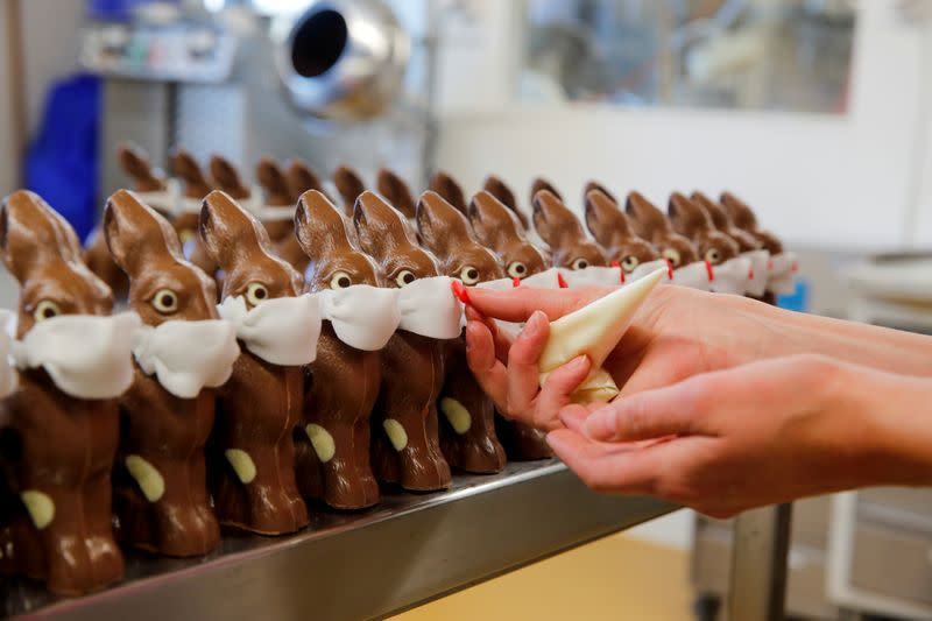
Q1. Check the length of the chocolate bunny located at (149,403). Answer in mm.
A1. 182 mm

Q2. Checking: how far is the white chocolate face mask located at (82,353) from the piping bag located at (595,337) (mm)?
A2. 297 mm

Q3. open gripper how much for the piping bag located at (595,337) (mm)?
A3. 53 mm

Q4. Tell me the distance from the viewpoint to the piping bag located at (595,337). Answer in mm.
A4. 928 mm

